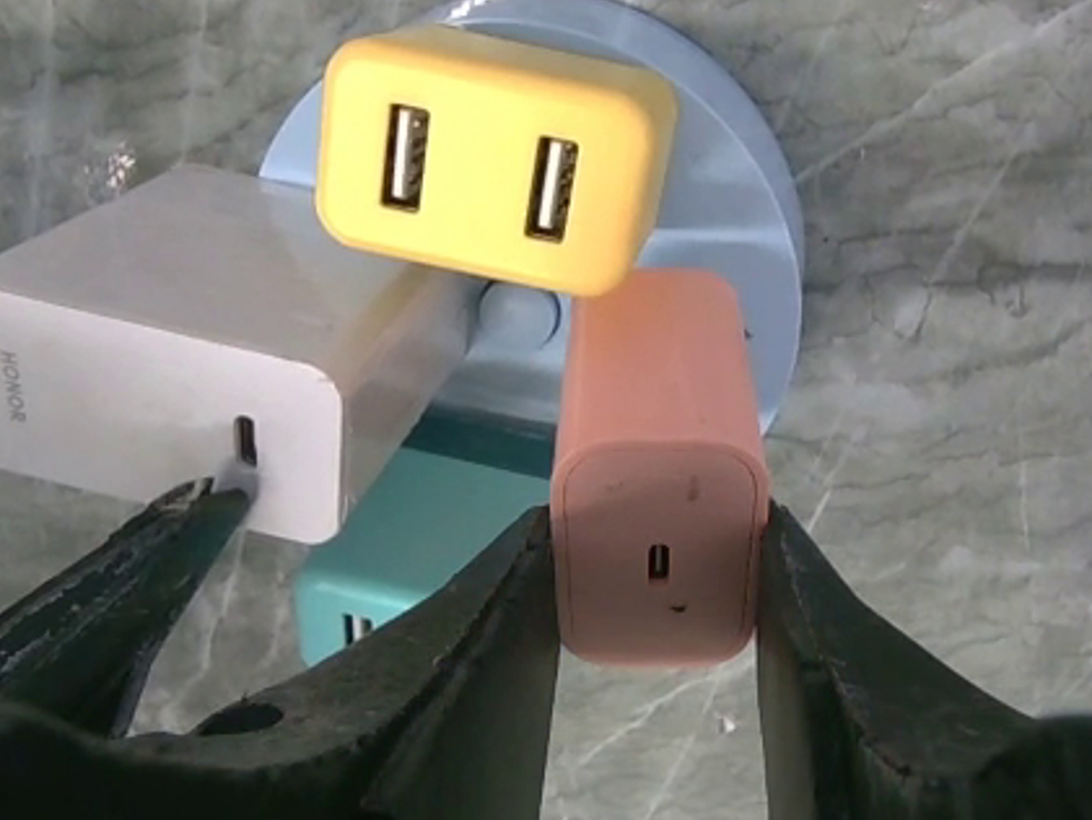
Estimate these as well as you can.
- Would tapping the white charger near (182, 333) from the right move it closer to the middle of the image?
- no
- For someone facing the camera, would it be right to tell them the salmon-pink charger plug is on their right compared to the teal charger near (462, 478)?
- no
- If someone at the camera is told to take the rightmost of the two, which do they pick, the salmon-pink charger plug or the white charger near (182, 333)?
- the salmon-pink charger plug
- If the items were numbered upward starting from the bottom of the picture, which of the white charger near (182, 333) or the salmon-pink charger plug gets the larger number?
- the white charger
